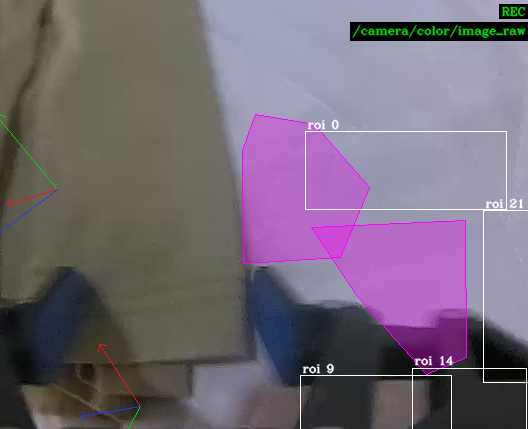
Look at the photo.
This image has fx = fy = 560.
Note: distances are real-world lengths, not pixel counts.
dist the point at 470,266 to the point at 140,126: 11 cm
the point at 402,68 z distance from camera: 18 cm
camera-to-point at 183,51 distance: 18 cm
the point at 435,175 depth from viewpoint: 17 cm
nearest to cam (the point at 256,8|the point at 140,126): the point at 140,126
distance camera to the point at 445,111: 17 cm
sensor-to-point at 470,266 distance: 16 cm
